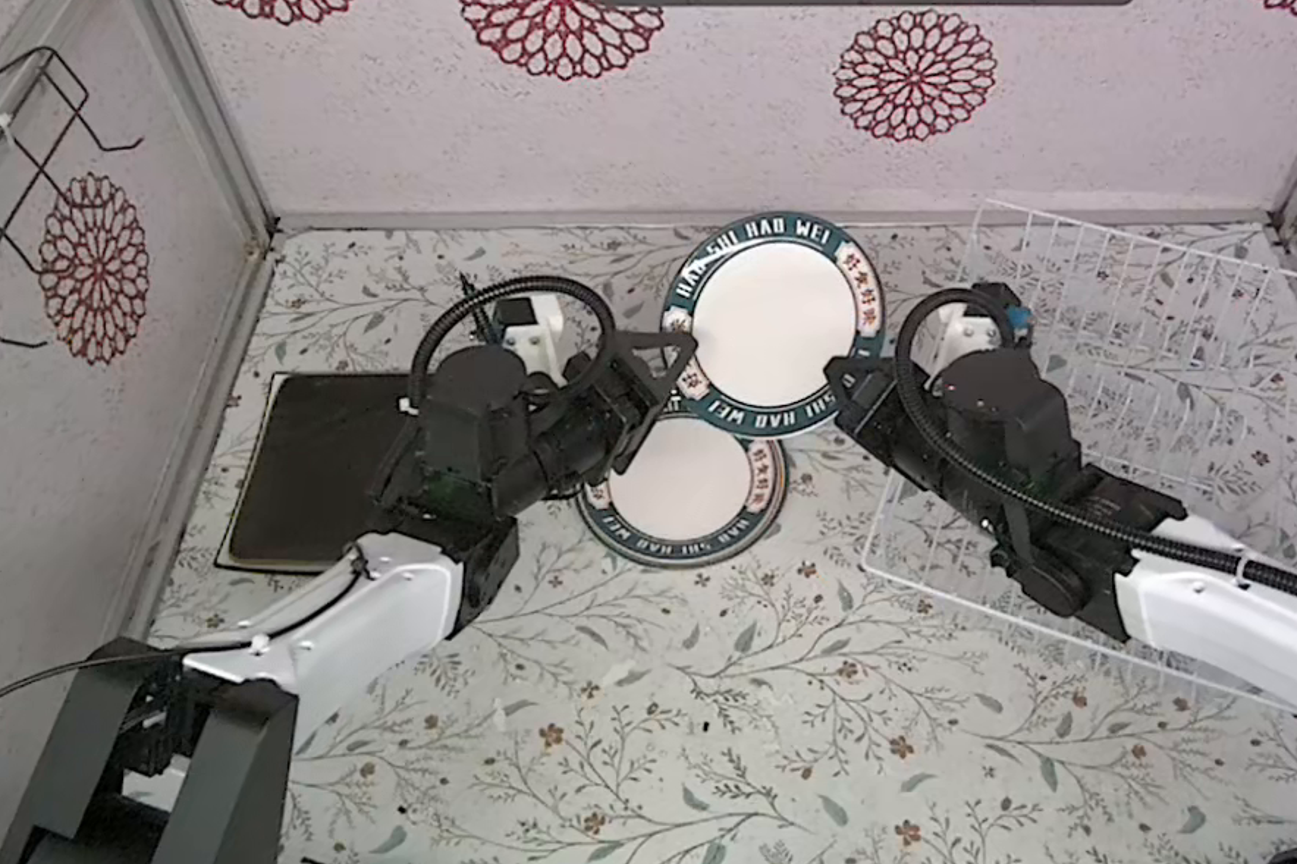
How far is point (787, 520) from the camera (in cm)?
99.9
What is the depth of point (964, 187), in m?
1.27
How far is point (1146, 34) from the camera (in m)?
1.11
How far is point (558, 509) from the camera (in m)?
1.00
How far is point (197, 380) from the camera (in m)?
1.16
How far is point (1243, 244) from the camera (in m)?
1.22
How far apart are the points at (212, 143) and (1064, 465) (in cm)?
94.5
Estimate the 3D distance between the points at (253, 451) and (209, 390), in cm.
15.7
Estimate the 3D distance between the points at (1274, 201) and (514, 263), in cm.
86.9
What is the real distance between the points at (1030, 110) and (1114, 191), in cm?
17.5
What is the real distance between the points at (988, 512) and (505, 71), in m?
0.71
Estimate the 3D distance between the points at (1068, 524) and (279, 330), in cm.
86.1
